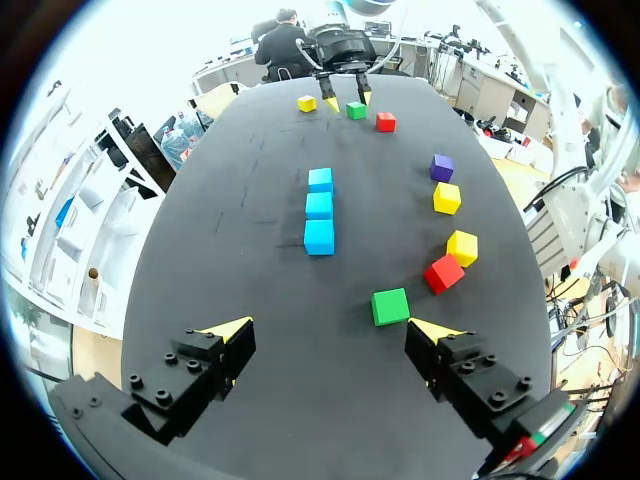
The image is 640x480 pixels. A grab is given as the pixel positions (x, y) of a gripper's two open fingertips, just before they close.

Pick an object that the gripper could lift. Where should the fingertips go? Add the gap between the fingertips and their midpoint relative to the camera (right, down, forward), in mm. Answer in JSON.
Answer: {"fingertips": [[362, 314], [411, 305]], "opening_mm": 53, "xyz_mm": [60, 68, 204]}

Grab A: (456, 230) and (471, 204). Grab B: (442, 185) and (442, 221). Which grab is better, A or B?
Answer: B

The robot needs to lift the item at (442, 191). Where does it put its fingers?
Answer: [[426, 198], [460, 206]]

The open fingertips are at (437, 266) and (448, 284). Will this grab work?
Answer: No

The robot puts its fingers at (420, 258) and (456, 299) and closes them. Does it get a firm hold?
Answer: Yes

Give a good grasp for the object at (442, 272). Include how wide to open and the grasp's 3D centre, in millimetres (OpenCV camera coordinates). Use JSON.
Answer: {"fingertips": [[415, 273], [463, 281]], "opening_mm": 63, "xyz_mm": [126, 38, 213]}

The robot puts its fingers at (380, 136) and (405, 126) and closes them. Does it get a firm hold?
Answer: No

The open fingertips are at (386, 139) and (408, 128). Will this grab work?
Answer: No

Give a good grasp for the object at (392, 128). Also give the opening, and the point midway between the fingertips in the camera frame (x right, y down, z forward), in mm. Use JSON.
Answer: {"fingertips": [[372, 126], [397, 125]], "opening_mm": 52, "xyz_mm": [109, -234, 358]}

